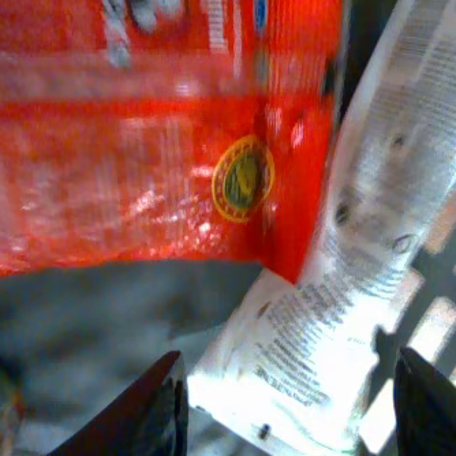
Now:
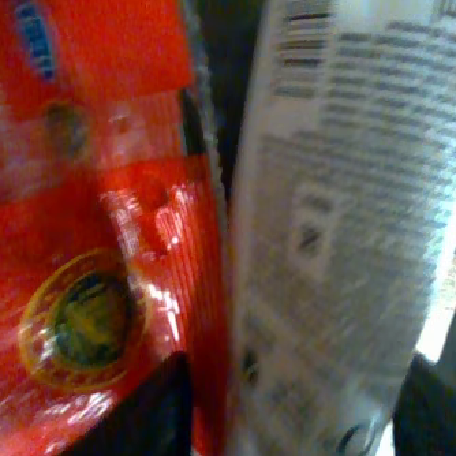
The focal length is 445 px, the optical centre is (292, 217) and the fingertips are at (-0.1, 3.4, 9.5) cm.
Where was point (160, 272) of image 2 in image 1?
[288, 160]
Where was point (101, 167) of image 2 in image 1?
[273, 90]
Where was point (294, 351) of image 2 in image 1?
[376, 199]
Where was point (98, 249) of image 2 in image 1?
[258, 140]
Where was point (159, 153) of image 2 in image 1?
[306, 89]
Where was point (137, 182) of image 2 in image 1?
[289, 103]
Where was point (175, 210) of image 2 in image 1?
[305, 125]
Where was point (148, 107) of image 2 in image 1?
[307, 61]
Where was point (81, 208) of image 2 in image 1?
[255, 111]
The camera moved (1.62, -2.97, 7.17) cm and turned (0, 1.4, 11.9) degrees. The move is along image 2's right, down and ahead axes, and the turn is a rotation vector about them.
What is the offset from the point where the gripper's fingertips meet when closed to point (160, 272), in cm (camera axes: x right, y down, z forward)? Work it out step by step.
In image 1: (288, 160)
Lens distortion: small
With the camera's turn undone = (288, 160) rotated by (0, -1.4, -11.9) degrees = (266, 163)
Shift in y = 163 - 272 = -109 px
Pixels from centre = 163 - 217 = -54 px
Depth = (focal length * move down - pixels from centre * move ahead) / shift = (445 * (-2.97) - (-54) * 7.17) / (-109) = (-1321.65 - (-387.18)) / (-109) = -934.47 / (-109) = 8.6 cm
Right of the camera = (x - centre x) * depth / focal length = (160 - 292) * 8.6 / 445 = -2.6 cm
Down from the camera = (y - centre y) * depth / focal length = (272 - 217) * 8.6 / 445 = 1.1 cm
Offset = (right, down, depth) - fingertips = (-2.6, 1.1, 8.6) - (-0.1, 3.4, 9.5) = (-2.5, -2.3, -0.9) cm
Between the fingers? no
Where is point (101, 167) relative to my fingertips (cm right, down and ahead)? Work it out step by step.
In image 1: (273, 90)
Lens distortion: small
With the camera's turn undone = (273, 90) rotated by (0, -1.4, -11.9) degrees = (236, 98)
Shift in x = 236 - 101 = 135 px
Pixels from centre = 236 - 292 = -56 px
Depth = (focal length * move right - pixels from centre * move ahead) / shift = (445 * 1.62 - (-56) * 7.17) / 135 = (720.9 - (-401.52)) / 135 = 1122.42 / 135 = 8.3 cm
Right of the camera = (x - centre x) * depth / focal length = (101 - 292) * 8.3 / 445 = -3.6 cm
Down from the camera = (y - centre y) * depth / focal length = (167 - 217) * 8.3 / 445 = -0.9 cm
Offset = (right, down, depth) - fingertips = (-3.6, -0.9, 8.3) - (-0.1, 3.4, 9.5) = (-3.5, -4.3, -1.2) cm
Between the fingers? no
